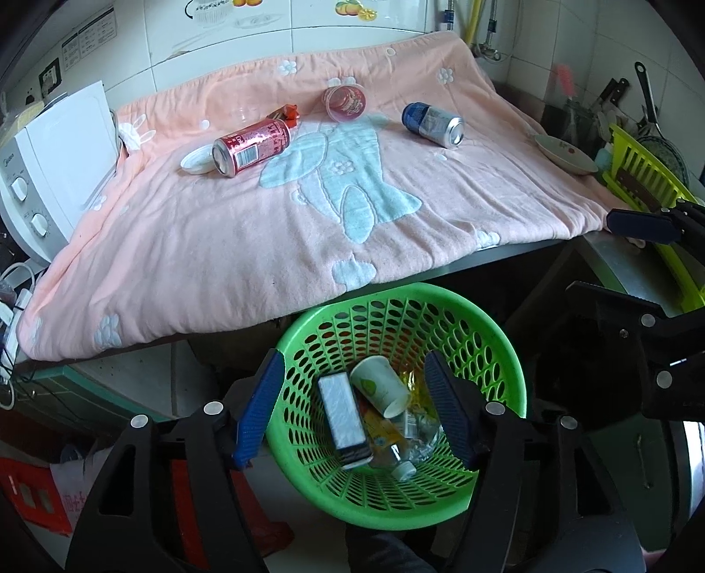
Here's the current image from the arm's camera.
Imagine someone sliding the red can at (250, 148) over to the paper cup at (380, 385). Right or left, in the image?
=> Right
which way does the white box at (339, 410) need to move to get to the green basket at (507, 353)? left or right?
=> Right
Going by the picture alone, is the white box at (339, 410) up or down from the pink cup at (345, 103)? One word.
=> Down
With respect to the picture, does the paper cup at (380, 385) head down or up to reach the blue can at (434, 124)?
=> Up
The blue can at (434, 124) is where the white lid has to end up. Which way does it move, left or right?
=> Right
